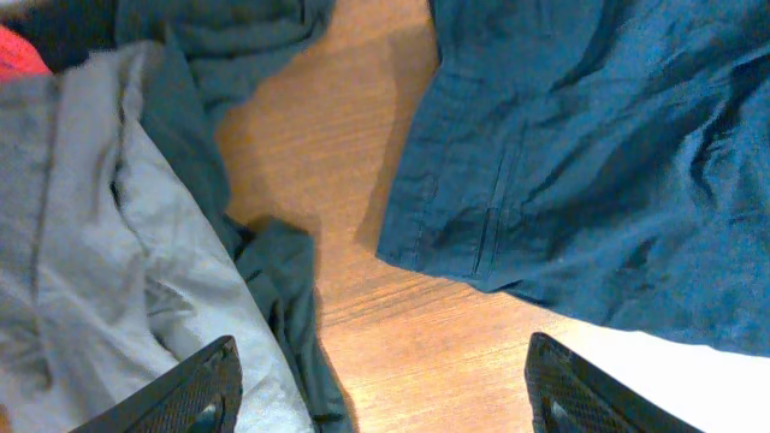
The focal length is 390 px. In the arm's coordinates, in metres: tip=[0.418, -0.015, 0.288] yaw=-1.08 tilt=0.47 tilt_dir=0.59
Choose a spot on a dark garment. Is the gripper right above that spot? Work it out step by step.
Dark garment: at (581, 193)
Where the gripper would land: (399, 257)
Gap right in the image ≈ 0.174 m
Gap up in the image ≈ 0.063 m
Image right, in the arm's axes = (cos(yaw), sin(yaw)) = (cos(-1.08), sin(-1.08)) = (0.471, -0.882)
Image up, in the arm's axes = (-sin(yaw), cos(yaw)) = (0.882, 0.471)
Move = gap right * image right + gap up * image up = 0.174 * (0.471, -0.882) + 0.063 * (0.882, 0.471) = (0.138, -0.124) m
Goal = tip + move = (0.418, -0.015) + (0.138, -0.124) = (0.556, -0.139) m
Distance to move = sqrt(0.138^2 + (-0.124)^2) = 0.186 m
Lined up (within 0.02 m)? 0.186 >= 0.02, so no
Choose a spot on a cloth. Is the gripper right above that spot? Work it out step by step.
Cloth: at (124, 294)
Where the gripper would land: (399, 257)
Gap right in the image ≈ -0.218 m
Gap up in the image ≈ -0.028 m
Image right, in the arm's axes = (cos(yaw), sin(yaw)) = (cos(-1.08), sin(-1.08)) = (0.471, -0.882)
Image up, in the arm's axes = (-sin(yaw), cos(yaw)) = (0.882, 0.471)
Move = gap right * image right + gap up * image up = -0.218 * (0.471, -0.882) + (-0.028) * (0.882, 0.471) = (-0.127, 0.179) m
Goal = tip + move = (0.418, -0.015) + (-0.127, 0.179) = (0.291, 0.164) m
Distance to move = sqrt((-0.127)^2 + 0.179^2) = 0.219 m
Lined up (within 0.02 m)? 0.219 >= 0.02, so no
